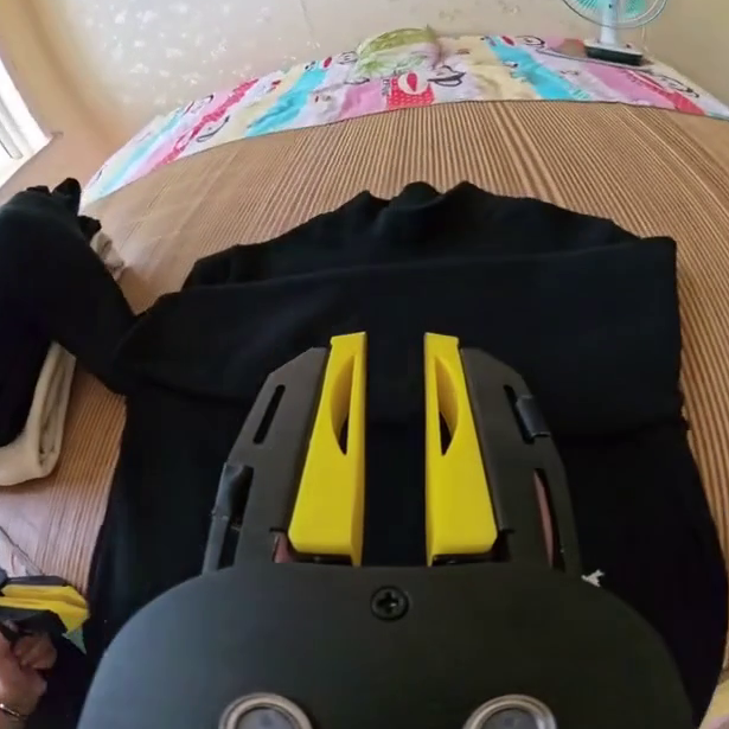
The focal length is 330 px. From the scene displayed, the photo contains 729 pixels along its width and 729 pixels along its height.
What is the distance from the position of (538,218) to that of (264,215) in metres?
0.332

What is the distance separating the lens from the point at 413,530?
0.181 m

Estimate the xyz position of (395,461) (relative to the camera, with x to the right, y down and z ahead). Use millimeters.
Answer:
(19, 61, 204)

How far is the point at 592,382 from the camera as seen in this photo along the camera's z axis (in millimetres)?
183

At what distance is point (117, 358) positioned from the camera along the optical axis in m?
0.272

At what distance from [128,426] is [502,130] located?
1.973 ft

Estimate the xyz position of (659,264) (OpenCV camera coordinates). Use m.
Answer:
(0.225, -0.074, 0.182)

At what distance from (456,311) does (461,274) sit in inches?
1.39

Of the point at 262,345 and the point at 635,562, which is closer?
the point at 635,562

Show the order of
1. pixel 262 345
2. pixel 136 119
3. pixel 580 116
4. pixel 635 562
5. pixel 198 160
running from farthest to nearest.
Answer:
1. pixel 136 119
2. pixel 198 160
3. pixel 580 116
4. pixel 262 345
5. pixel 635 562

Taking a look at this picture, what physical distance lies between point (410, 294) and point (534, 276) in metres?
0.099

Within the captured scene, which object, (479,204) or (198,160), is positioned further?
(198,160)

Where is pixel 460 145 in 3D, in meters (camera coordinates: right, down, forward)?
(0.131, -0.308, 0.390)

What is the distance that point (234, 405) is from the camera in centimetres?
24.6

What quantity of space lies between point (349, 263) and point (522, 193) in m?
0.214

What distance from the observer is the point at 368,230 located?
30.9cm

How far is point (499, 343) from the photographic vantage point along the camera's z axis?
21.5 centimetres

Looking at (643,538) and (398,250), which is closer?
(643,538)

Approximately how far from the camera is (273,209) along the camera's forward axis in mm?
405

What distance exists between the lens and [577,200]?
28.8 centimetres

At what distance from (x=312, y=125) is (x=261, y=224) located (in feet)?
1.128

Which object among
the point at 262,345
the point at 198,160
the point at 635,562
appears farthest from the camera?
the point at 198,160

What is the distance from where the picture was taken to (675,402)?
6.16 inches
